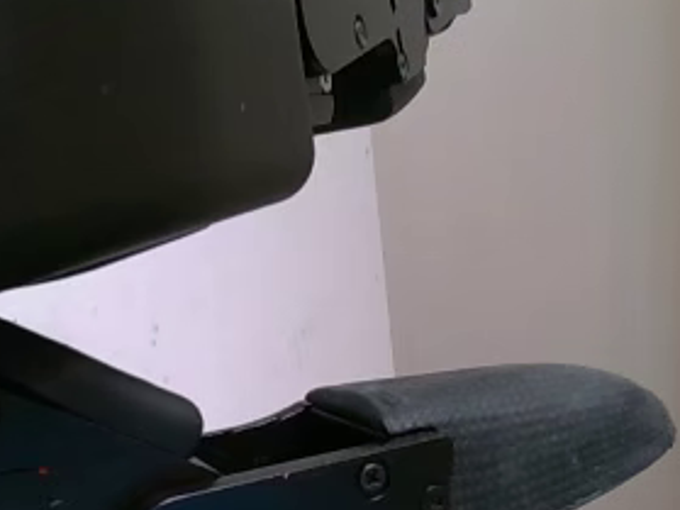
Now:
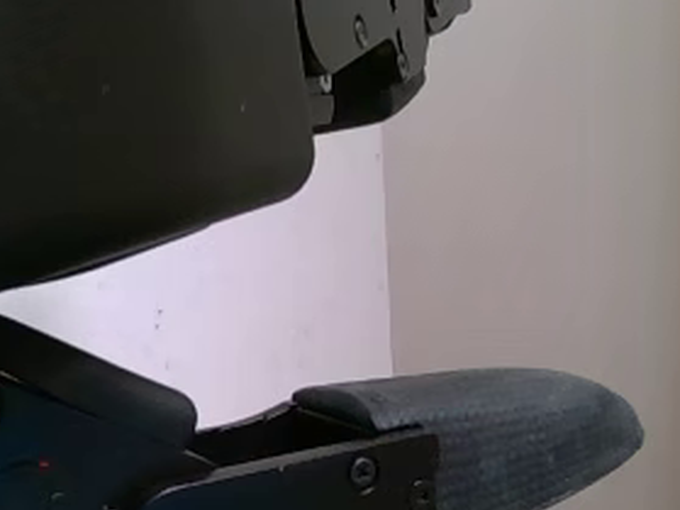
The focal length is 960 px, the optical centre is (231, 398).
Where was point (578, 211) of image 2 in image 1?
[573, 196]
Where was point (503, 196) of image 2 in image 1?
[497, 186]
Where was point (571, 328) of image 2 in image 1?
[572, 312]
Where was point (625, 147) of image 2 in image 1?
[615, 131]
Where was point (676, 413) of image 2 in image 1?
out of view
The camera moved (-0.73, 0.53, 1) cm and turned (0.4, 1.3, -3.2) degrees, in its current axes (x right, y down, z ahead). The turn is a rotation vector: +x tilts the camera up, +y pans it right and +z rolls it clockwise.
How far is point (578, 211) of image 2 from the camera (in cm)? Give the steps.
Same point in image 1: (573, 196)
Lens distortion: small
Without the rotation = (573, 196) rotated by (-0.4, -1.3, 3.2) degrees = (559, 223)
Parallax in x = 559 - 578 = -19 px
Pixels from centre = 559 - 231 = 328 px
Depth = (focal length * move right - pixels from centre * move ahead) / parallax = (960 * (-0.73) - 328 * 1) / (-19) = (-700.8 - 328) / (-19) = -1028.8 / (-19) = 54.1 cm
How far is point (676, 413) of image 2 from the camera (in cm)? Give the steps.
Same point in image 1: out of view, so can't triangulate
Estimated depth ~ 54.8 cm
